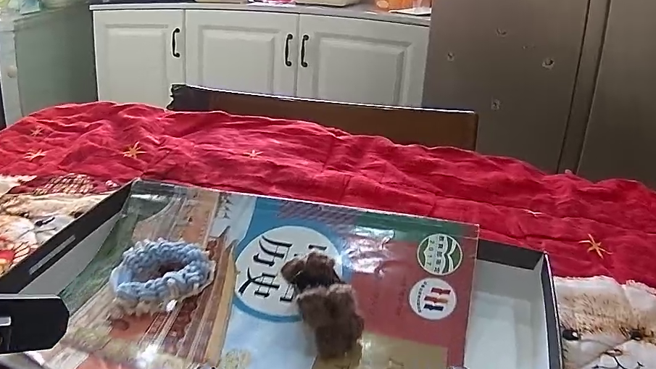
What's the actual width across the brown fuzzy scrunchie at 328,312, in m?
Somewhere near 0.030 m.
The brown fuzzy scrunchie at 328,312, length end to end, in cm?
6.2 cm end to end.
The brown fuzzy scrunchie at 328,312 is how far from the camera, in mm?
Approximately 284 mm.
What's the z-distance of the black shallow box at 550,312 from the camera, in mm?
Maybe 300 mm.
